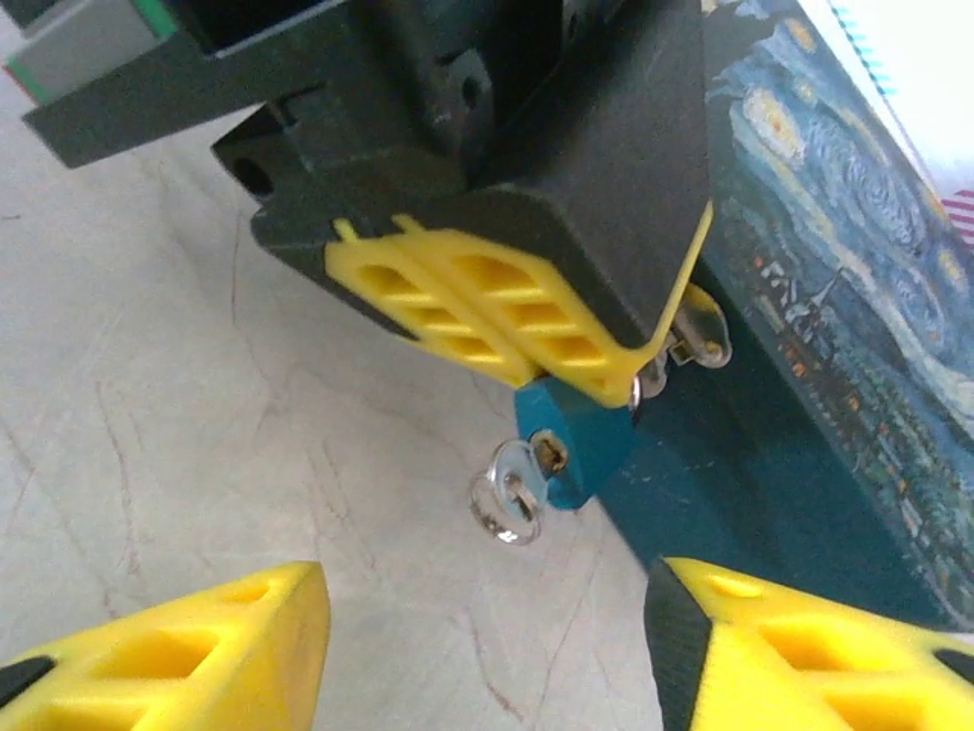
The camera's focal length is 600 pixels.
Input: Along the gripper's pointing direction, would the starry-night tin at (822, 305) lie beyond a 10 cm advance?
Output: no
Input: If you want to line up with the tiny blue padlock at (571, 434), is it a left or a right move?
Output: right
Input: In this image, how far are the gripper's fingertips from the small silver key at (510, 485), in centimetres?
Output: 1.8 cm
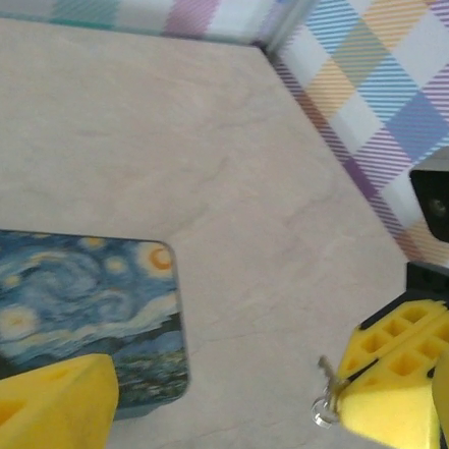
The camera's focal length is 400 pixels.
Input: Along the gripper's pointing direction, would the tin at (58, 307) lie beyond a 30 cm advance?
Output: no
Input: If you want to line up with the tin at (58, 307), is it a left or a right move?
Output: left
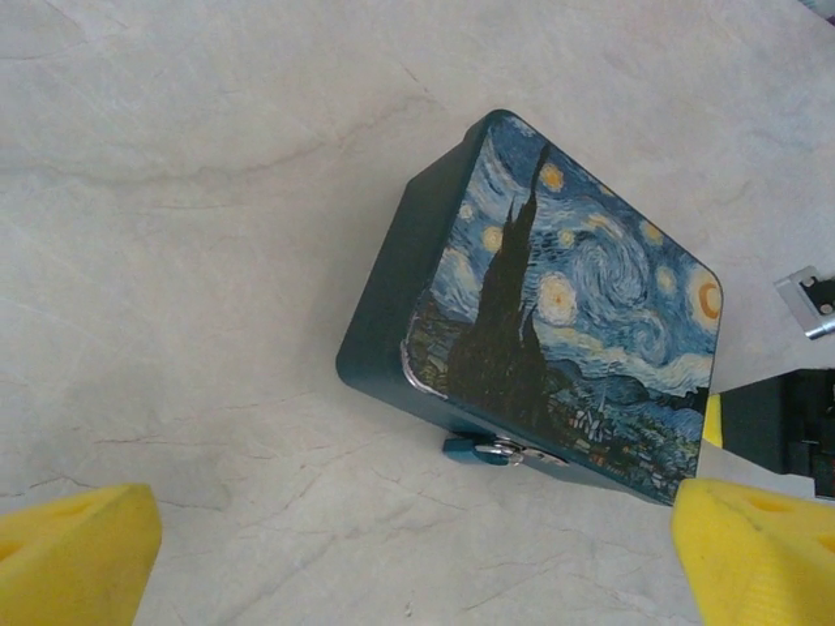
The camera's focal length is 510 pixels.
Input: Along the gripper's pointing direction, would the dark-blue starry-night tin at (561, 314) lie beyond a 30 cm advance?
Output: no
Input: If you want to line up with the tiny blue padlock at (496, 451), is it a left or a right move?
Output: right
